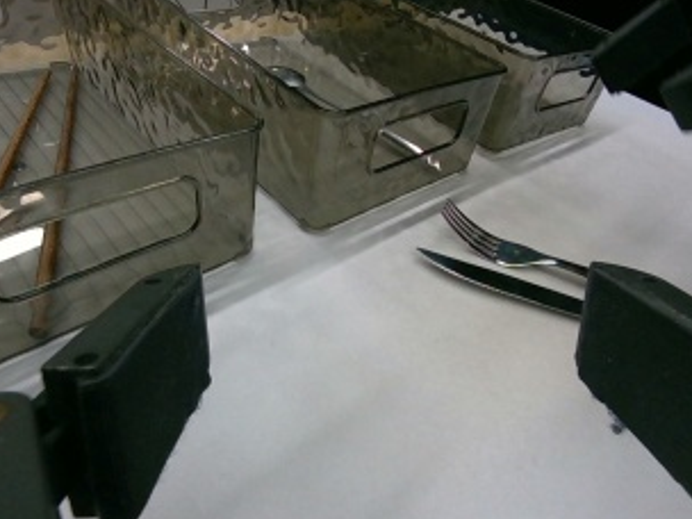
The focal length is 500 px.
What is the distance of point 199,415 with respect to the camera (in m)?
0.19

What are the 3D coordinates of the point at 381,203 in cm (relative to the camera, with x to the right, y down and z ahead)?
(2.2, -3.5, 30.8)

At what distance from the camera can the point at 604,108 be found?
0.50 meters

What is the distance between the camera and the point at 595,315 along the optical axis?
90mm

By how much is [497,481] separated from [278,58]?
0.40 meters

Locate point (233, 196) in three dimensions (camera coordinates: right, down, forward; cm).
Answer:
(-5.2, -2.9, 22.8)

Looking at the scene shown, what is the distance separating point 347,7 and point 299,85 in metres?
0.07

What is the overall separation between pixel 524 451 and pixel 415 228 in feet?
0.47

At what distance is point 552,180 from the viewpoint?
14.61 inches

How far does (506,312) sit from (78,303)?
0.20m

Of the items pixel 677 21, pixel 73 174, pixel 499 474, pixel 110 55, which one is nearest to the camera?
pixel 73 174

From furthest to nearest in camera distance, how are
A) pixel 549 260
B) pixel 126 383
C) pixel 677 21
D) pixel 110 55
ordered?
pixel 110 55, pixel 549 260, pixel 677 21, pixel 126 383

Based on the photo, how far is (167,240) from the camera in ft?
0.71

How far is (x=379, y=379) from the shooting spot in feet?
0.71

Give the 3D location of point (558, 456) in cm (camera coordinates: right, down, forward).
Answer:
(8.9, 8.2, 20.3)

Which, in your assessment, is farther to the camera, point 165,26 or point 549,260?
point 165,26

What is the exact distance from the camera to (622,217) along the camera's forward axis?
35.0 cm

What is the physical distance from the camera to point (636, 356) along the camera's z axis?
0.265 feet

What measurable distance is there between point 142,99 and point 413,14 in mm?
214

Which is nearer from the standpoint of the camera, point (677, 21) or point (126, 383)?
point (126, 383)

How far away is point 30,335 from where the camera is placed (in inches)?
7.74

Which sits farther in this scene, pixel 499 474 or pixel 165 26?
pixel 165 26

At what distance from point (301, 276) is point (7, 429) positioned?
19.8 centimetres
